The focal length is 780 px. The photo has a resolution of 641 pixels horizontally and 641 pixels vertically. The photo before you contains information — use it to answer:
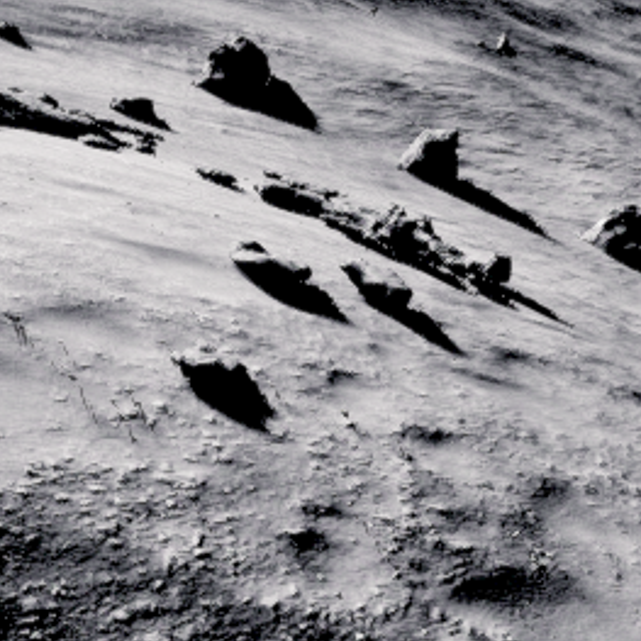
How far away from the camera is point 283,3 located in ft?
222

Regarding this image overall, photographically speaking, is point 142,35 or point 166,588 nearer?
point 166,588

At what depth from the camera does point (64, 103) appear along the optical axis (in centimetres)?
2743

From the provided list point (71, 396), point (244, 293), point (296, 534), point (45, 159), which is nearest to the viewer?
point (296, 534)

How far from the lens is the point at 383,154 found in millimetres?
36600

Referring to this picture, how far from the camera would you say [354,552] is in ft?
14.8

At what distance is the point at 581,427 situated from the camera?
27.4ft

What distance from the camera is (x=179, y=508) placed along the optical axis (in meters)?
4.35

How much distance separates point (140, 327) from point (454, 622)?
12.1 feet

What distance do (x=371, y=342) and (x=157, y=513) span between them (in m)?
4.66

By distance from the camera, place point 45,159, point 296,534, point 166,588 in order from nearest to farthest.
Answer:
point 166,588, point 296,534, point 45,159

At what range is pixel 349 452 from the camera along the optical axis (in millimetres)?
5733

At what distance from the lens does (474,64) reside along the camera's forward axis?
7152cm

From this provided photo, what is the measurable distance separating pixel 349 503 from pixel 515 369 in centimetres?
549

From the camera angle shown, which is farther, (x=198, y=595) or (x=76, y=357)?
(x=76, y=357)

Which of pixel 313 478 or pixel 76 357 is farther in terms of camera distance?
pixel 76 357

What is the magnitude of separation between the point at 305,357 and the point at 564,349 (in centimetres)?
635

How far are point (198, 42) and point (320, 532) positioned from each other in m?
48.1

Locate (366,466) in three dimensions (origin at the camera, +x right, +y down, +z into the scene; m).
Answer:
(0.35, 1.09, 5.61)

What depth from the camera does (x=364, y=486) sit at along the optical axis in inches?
210

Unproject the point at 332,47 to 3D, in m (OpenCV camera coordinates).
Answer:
(1.26, -17.85, 57.09)

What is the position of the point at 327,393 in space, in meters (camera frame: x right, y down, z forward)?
(0.09, 0.66, 6.69)

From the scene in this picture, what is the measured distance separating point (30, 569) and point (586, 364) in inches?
386
